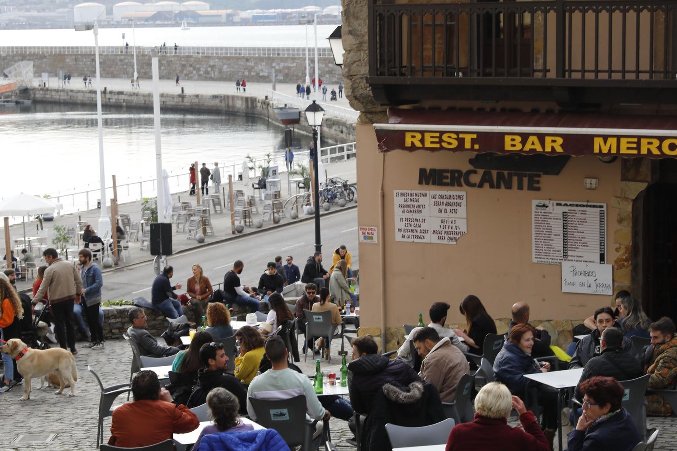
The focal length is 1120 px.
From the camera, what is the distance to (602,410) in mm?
6990

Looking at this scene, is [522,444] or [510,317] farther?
[510,317]

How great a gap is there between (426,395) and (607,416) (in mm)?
1996

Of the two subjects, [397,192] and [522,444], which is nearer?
[522,444]

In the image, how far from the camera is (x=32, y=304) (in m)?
15.9

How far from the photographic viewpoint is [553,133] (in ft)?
42.7

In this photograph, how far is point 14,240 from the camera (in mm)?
32120

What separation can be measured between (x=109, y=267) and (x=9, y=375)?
52.6ft

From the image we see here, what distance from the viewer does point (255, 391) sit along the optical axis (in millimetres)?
9038

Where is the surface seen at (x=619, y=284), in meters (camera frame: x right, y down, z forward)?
(3.51, 0.74, 13.97)

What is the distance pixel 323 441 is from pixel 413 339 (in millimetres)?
1254

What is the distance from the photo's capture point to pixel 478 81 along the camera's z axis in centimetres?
1370

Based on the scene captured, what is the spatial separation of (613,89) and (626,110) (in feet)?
1.52

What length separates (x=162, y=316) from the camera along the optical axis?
1866 cm

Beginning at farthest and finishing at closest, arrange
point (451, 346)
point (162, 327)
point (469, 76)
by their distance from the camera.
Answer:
point (162, 327) → point (469, 76) → point (451, 346)

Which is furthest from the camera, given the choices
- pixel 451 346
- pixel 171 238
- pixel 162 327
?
pixel 171 238

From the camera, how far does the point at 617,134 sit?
1262 centimetres

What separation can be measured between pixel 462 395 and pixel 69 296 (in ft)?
27.4

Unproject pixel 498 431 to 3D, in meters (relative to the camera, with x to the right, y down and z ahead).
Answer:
(0.99, 1.27, 6.89)

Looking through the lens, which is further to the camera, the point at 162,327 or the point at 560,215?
the point at 162,327

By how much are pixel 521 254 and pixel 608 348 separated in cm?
534

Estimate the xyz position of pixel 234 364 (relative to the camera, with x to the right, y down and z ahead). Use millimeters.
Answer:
(-1184, 1578, 12703)

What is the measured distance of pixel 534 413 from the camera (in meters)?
10.0
